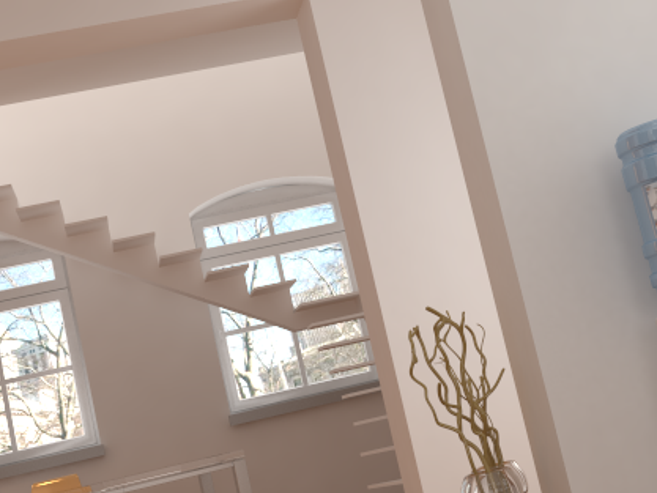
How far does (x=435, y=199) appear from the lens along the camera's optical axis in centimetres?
714

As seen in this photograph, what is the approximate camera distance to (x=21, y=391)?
12.6 m

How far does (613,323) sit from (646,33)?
1019 millimetres

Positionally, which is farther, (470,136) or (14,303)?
(14,303)

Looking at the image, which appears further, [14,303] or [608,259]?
[14,303]

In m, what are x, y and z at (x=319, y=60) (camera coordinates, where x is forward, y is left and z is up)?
(7.30, 0.05, 0.98)

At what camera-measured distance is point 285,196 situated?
37.5ft

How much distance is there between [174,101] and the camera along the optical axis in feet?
36.3

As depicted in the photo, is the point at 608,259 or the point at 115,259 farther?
the point at 115,259

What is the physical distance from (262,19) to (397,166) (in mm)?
1183

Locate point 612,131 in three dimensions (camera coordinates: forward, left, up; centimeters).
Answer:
(472, -96, 39)

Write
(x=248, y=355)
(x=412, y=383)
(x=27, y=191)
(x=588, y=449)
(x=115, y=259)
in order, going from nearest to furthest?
(x=588, y=449), (x=412, y=383), (x=115, y=259), (x=27, y=191), (x=248, y=355)

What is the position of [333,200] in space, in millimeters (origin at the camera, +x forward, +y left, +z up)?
(11463, -40, 377)

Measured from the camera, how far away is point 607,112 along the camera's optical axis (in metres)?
4.73

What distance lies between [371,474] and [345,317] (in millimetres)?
1815

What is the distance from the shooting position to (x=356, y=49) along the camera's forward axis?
23.6ft

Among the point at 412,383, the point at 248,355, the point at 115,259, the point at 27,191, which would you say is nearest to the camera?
the point at 412,383

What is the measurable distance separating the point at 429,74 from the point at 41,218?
3.94 m

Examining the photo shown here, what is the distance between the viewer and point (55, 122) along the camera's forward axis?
10916 millimetres

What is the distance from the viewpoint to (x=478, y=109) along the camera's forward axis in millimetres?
4669

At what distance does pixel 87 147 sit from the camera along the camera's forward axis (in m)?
10.9

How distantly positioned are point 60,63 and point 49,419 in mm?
4618

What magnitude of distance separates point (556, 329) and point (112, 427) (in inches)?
259
